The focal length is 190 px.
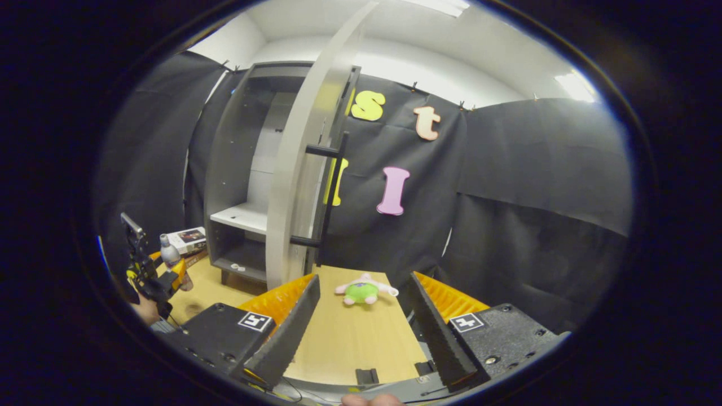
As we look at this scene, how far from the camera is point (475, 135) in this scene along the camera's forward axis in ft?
3.221

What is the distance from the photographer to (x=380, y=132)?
3.452ft

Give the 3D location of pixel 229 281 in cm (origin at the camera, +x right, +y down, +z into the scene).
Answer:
(-51.4, 32.9, 51.6)

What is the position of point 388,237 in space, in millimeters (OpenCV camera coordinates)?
(166, 210, 1090)

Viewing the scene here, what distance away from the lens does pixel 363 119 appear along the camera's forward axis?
102.7 cm

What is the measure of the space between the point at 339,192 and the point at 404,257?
625 mm

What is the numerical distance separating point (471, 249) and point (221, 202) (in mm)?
1210

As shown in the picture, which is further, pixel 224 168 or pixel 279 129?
pixel 279 129

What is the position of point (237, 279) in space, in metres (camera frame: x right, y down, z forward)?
(-0.494, 0.330, 0.543)

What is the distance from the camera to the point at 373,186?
3.482 feet

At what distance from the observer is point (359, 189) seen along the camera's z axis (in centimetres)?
105.6

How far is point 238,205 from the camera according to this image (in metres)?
0.623

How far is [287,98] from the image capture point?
2.234ft

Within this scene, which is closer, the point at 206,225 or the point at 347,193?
the point at 206,225

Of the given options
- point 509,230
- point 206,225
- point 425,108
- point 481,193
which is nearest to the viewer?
point 206,225

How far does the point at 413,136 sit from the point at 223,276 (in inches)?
51.74

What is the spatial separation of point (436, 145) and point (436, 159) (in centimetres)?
10.9

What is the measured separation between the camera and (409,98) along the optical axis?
1054 millimetres

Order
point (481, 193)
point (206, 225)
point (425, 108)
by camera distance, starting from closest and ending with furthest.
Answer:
1. point (206, 225)
2. point (481, 193)
3. point (425, 108)

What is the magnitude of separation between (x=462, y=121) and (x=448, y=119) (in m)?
0.133

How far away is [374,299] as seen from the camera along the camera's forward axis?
1.792ft

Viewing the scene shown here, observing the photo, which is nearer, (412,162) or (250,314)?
(250,314)

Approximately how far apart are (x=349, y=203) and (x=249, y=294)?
2.485 feet
